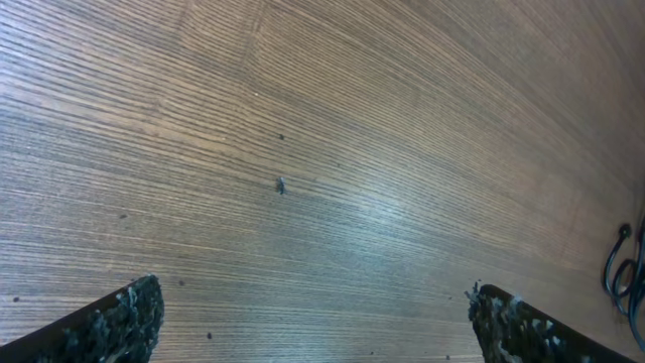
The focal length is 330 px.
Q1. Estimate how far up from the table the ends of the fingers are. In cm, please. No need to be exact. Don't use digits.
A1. twelve centimetres

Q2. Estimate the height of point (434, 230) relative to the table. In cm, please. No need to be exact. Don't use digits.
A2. zero centimetres

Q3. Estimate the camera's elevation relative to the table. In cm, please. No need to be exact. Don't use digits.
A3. twenty centimetres

